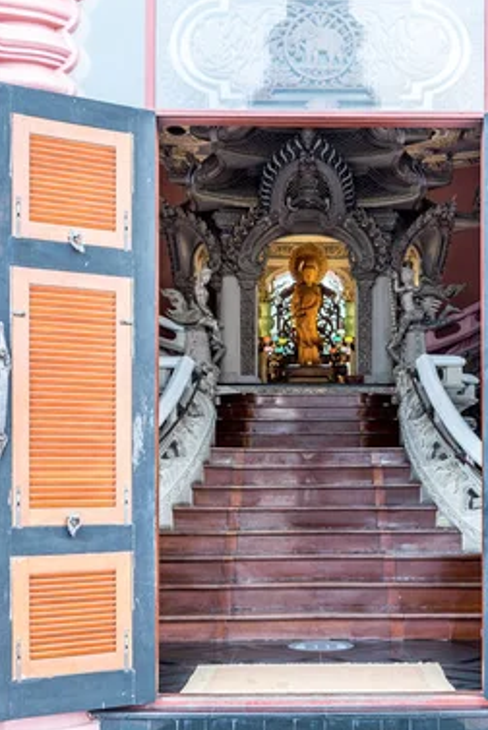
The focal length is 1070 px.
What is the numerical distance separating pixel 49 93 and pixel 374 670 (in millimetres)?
3054

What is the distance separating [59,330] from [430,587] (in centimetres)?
299

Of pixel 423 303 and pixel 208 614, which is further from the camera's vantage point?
pixel 423 303

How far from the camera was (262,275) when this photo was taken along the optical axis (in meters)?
12.2

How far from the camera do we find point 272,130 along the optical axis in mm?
11089

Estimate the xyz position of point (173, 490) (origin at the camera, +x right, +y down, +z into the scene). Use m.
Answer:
(-0.48, 0.86, 7.30)

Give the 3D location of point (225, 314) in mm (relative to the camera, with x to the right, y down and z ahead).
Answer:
(-201, -555, 11880)

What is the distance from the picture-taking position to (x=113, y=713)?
4527 mm

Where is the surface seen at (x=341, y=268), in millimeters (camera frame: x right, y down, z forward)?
(1255, -1239, 13732)

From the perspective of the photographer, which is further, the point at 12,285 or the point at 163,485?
the point at 163,485

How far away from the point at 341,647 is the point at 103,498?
197 cm

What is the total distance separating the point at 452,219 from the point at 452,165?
0.98 metres

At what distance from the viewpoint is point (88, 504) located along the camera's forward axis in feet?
14.7

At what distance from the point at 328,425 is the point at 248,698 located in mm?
4188

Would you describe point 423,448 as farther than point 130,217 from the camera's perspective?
Yes

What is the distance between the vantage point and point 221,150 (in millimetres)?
10795

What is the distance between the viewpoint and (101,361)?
456cm

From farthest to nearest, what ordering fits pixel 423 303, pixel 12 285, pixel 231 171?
pixel 231 171, pixel 423 303, pixel 12 285

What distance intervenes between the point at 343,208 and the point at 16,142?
7.25 m

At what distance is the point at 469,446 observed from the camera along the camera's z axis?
7041 mm

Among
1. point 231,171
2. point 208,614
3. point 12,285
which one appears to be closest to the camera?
point 12,285

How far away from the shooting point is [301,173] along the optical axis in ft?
36.7

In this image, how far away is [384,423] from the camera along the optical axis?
861cm
